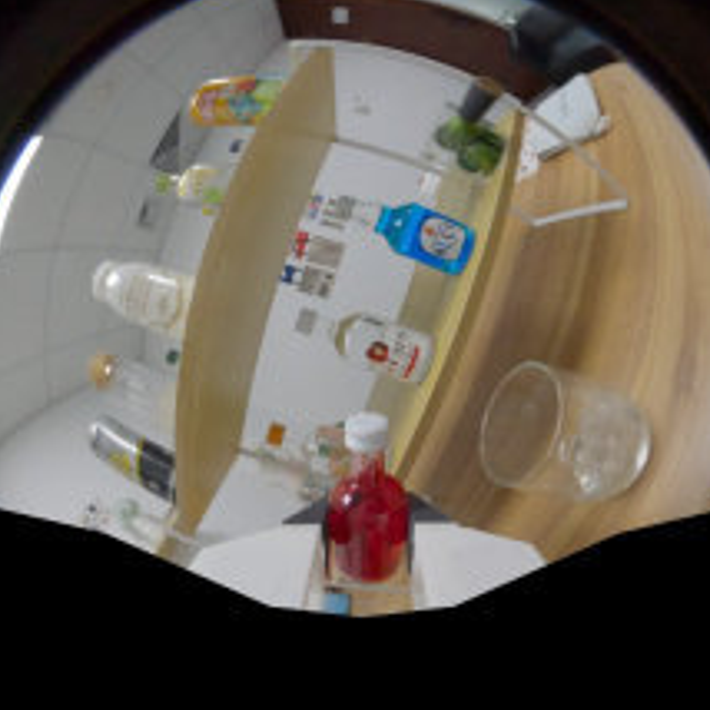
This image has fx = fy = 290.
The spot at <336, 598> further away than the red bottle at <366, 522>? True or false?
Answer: True.
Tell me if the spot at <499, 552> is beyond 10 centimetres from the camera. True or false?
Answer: False.
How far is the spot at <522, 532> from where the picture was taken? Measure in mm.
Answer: Approximately 212 millimetres.
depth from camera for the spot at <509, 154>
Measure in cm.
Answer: Approximately 14.6 centimetres.
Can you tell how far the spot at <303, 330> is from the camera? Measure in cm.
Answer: Approximately 20.3 centimetres.
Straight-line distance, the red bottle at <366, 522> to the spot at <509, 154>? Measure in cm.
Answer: Approximately 23.7 centimetres.
